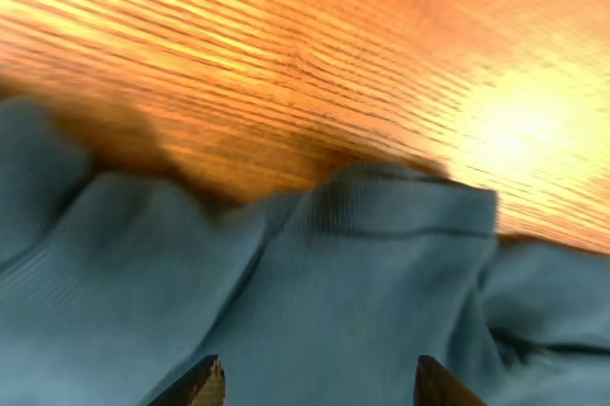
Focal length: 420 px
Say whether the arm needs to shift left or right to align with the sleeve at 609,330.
I'm going with right.
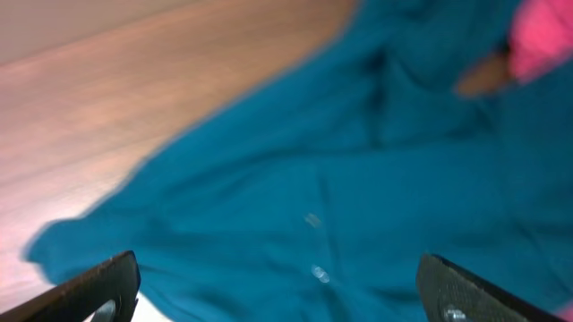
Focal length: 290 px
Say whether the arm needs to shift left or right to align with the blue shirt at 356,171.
I'm going with right.
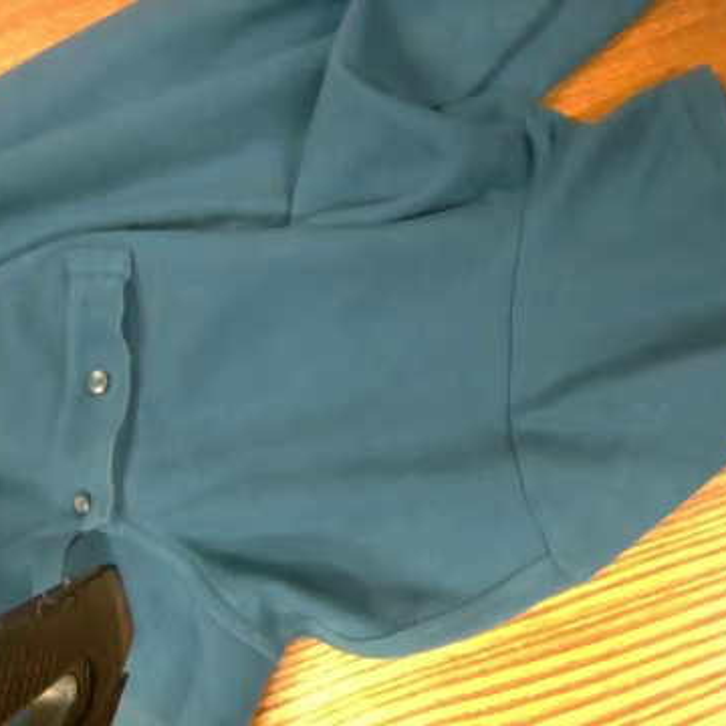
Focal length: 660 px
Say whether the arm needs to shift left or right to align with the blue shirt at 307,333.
I'm going with left.
